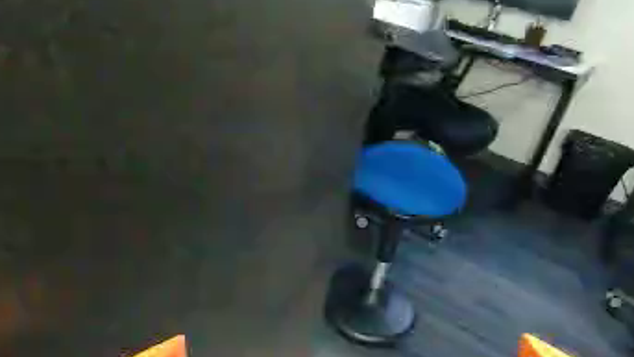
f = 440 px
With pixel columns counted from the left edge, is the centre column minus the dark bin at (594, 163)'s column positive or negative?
Negative
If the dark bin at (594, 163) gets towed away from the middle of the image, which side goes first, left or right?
Right
